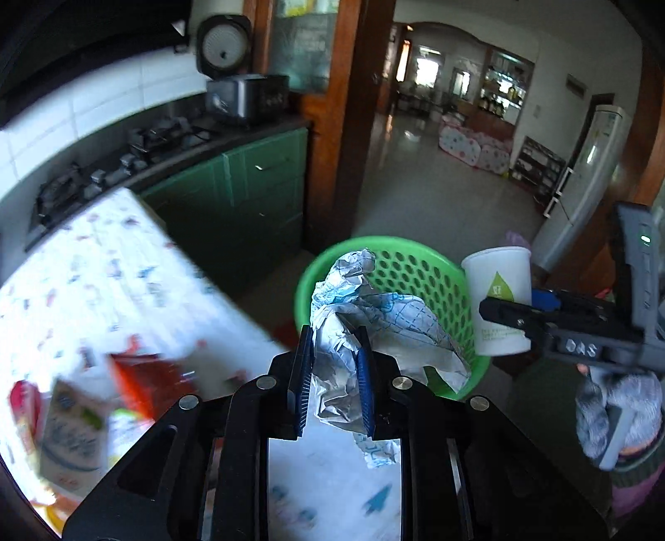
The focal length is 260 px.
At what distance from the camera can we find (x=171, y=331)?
0.776 feet

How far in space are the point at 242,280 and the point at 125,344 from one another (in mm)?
922

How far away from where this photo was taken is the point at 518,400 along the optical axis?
2.671 ft

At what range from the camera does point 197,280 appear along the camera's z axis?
0.951 ft

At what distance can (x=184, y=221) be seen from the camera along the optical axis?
69.2cm

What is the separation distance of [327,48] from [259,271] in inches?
41.21

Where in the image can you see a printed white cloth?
[104,271]

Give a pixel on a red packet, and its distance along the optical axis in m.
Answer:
(141, 383), 0.136 m

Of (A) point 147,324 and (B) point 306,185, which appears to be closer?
(A) point 147,324

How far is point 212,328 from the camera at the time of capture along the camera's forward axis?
0.25 metres

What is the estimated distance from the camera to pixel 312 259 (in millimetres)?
1407

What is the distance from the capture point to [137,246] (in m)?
0.32

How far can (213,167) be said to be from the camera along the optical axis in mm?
680

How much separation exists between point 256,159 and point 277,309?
2.171 ft

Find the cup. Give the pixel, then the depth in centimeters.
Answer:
(500, 272), 17.3 centimeters

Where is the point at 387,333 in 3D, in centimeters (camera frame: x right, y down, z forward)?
(3.0, 3.7, 14.2)

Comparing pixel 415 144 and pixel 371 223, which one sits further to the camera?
pixel 415 144

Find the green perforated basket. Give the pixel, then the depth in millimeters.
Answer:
[420,271], 423 millimeters

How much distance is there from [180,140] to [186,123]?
0.07 meters

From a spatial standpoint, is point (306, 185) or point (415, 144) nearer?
point (306, 185)

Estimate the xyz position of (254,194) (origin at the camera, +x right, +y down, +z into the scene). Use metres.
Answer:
(-0.298, -0.275, 0.895)
